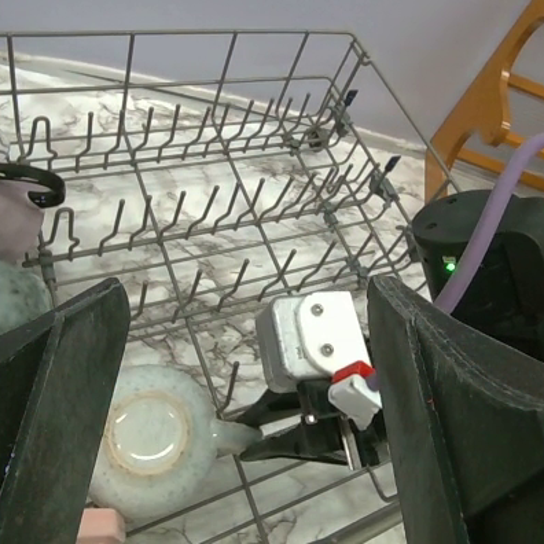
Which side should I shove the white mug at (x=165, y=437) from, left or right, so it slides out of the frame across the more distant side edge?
left
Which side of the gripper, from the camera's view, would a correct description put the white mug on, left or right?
left
